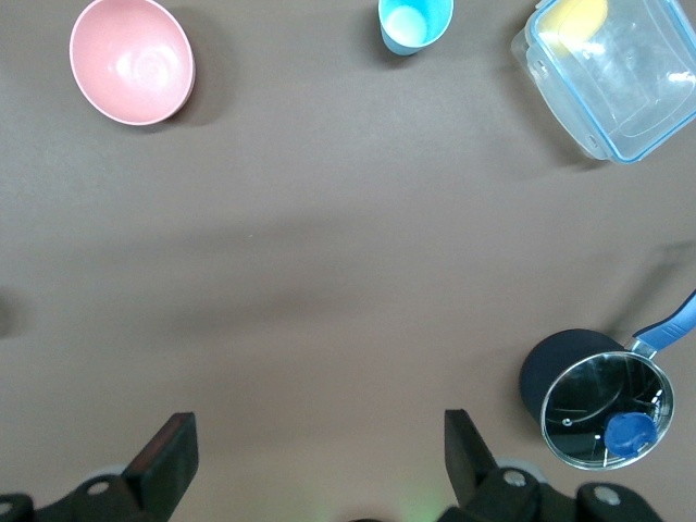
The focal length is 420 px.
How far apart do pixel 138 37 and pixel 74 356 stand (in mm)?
441

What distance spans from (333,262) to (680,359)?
0.53m

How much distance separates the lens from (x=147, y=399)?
2.033 ft

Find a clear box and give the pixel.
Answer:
(614, 70)

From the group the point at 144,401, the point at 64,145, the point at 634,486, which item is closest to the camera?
the point at 64,145

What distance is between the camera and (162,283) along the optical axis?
577 mm

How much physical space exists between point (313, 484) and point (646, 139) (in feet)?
2.14

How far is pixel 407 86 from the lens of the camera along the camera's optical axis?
51.9cm

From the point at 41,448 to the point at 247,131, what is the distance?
0.58 metres

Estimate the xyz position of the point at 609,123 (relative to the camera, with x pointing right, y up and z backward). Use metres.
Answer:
(0.291, 0.156, -0.468)

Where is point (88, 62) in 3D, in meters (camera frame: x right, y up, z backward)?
(-0.298, 0.228, -0.475)

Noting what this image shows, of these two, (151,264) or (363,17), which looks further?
(151,264)

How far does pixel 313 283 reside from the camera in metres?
0.58

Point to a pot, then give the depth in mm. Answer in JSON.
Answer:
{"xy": [592, 398], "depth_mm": 590}

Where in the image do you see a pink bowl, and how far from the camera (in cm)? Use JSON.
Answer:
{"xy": [133, 61], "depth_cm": 49.8}

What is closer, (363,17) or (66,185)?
(363,17)

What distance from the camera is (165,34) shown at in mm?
484

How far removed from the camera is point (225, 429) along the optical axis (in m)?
0.63

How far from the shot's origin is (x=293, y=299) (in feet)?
1.92

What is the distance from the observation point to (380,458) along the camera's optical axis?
2.122 feet
